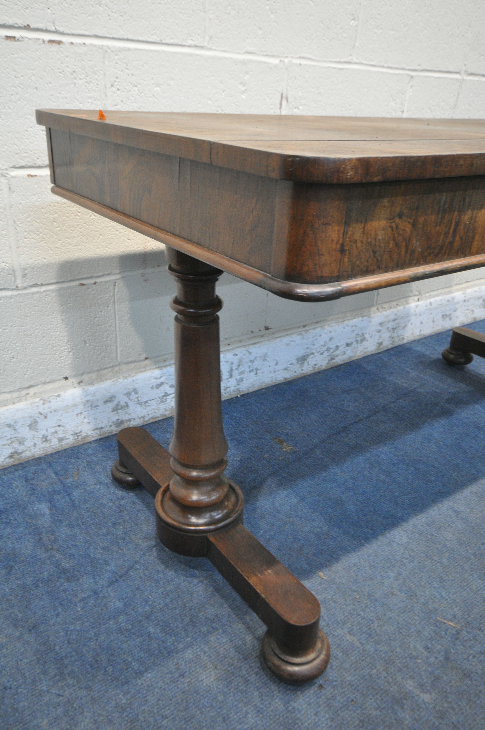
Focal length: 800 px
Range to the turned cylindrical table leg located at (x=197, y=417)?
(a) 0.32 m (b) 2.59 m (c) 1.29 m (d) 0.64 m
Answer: (c) 1.29 m
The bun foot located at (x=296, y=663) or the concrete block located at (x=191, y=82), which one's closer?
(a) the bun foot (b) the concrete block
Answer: (a) the bun foot
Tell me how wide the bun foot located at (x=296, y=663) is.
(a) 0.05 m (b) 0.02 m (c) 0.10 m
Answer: (c) 0.10 m
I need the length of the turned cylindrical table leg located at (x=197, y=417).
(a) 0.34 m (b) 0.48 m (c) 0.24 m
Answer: (b) 0.48 m
